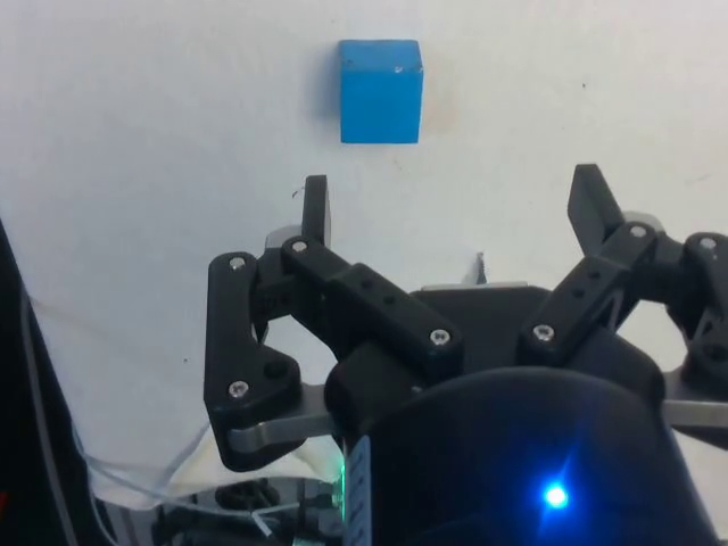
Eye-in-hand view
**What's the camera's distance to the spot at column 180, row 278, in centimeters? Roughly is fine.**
Depth: 58 centimeters.

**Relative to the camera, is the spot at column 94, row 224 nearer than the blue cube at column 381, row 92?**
No.

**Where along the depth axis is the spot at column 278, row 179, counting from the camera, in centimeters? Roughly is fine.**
Its depth is about 52 centimeters.

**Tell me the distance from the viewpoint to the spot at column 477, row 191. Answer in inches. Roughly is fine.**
Somewhere near 21 inches.

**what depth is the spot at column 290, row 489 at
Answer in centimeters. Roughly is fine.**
Maybe 75 centimeters.

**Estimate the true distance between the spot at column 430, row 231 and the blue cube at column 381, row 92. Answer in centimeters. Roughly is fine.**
About 15 centimeters, straight-line.

